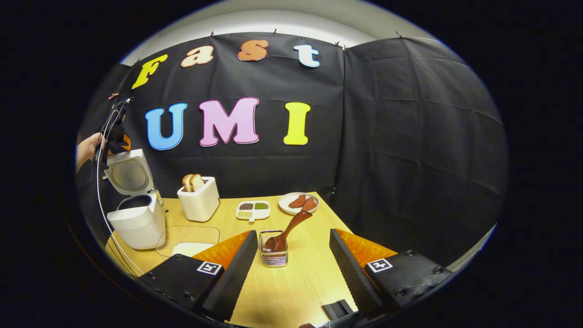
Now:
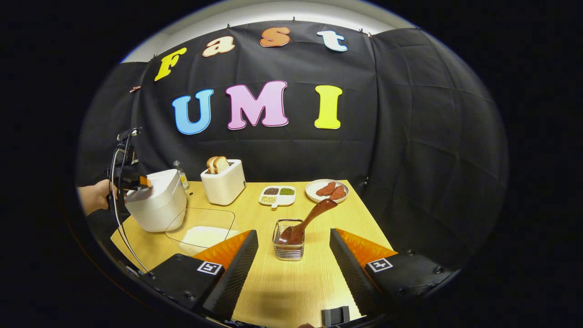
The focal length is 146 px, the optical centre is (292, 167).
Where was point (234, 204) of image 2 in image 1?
[212, 220]
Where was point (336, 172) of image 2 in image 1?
[304, 185]
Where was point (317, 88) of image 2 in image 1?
[287, 105]
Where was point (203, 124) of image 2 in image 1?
[175, 140]
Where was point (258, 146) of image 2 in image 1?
[229, 162]
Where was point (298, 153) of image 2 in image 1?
[267, 168]
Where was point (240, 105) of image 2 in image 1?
[212, 121]
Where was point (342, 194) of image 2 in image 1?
[313, 205]
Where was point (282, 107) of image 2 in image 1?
[253, 124]
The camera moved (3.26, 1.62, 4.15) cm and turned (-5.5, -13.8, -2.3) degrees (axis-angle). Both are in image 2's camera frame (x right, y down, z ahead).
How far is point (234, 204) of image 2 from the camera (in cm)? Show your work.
Match in image 1: (212, 220)
Lens distortion: too large to triangulate
Depth ≈ 59.1 cm
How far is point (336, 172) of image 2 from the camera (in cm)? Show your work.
Match in image 1: (304, 185)
Lens distortion: small
Corrected for the turn = (304, 185) rotated by (5.5, 13.8, 2.3) degrees = (340, 173)
Parallax in x = 340 - 336 = 4 px, too small to triangulate
Depth ≈ 95.8 cm
